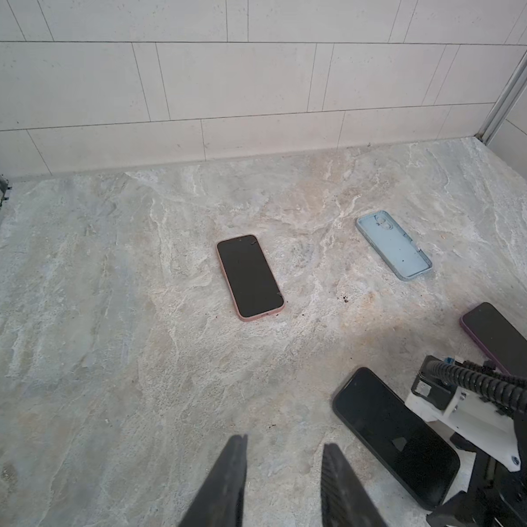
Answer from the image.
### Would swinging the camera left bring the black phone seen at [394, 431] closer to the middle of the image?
no

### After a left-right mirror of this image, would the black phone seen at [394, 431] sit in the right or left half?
left

